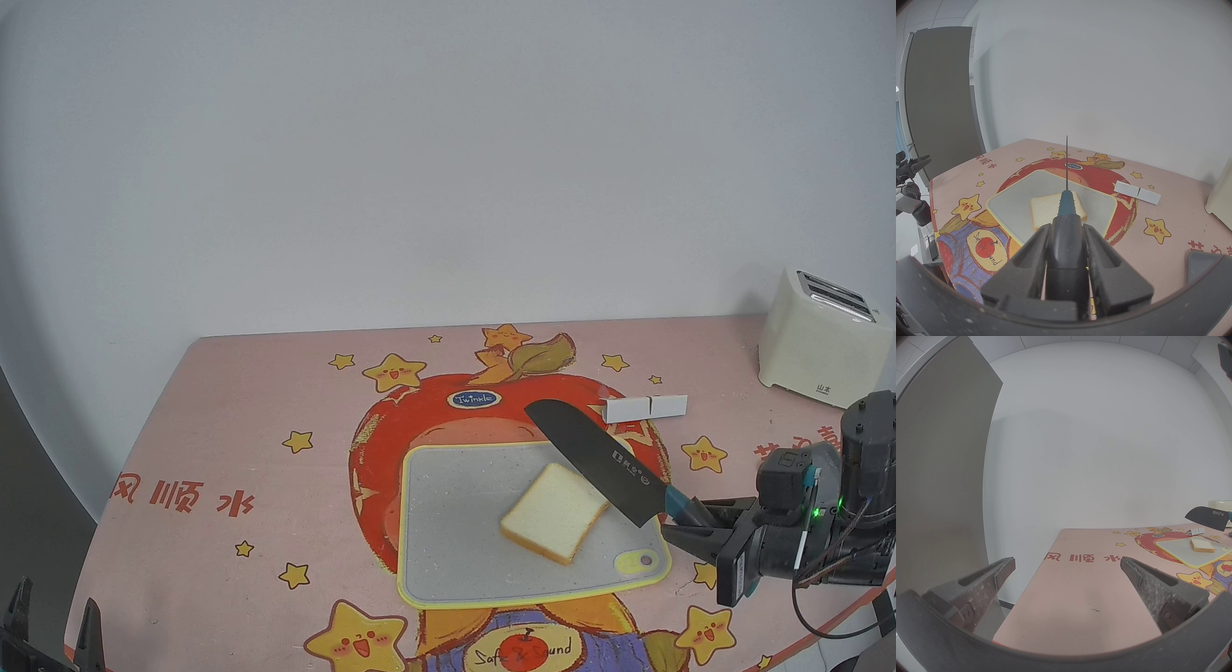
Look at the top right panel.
farther from camera (pixel x=998, y=82 vs the grey cutting board located at x=1011, y=204) = Pixel x=998, y=82
farther item, pixel x=1110, y=185 vs pixel x=1100, y=83 = Pixel x=1100, y=83
pixel x=1040, y=130 observed depth = 59 centimeters
3D distance between pixel x=998, y=82 and the grey cutting board located at x=1011, y=204 = 85 centimeters
true distance pixel x=1100, y=83 to pixel x=1064, y=68 = 18 centimeters
